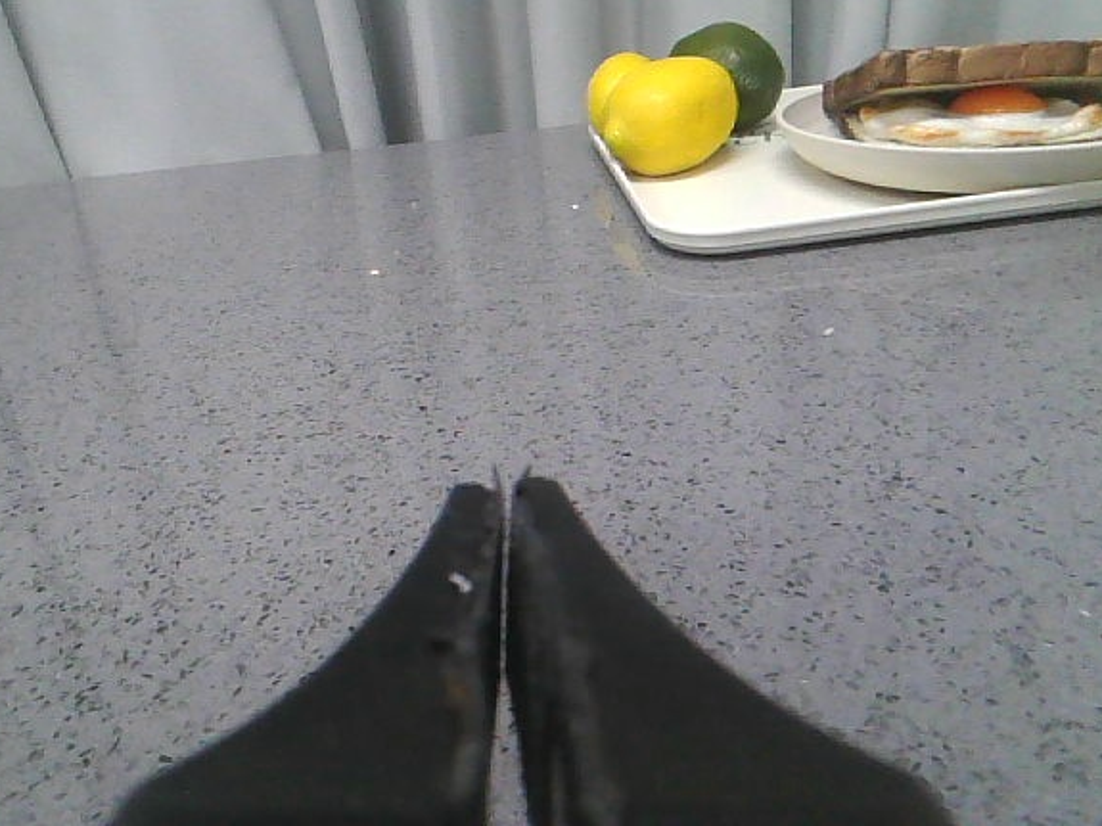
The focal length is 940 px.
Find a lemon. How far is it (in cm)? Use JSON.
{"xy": [669, 115], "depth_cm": 50.7}
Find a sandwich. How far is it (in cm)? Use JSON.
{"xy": [1039, 92], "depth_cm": 47.7}
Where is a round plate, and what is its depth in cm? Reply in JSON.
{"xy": [872, 163], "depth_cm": 44.7}
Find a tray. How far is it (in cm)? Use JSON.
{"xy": [754, 198], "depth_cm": 48.4}
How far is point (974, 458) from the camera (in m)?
0.25
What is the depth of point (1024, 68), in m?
0.46
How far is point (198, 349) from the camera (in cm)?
39.1
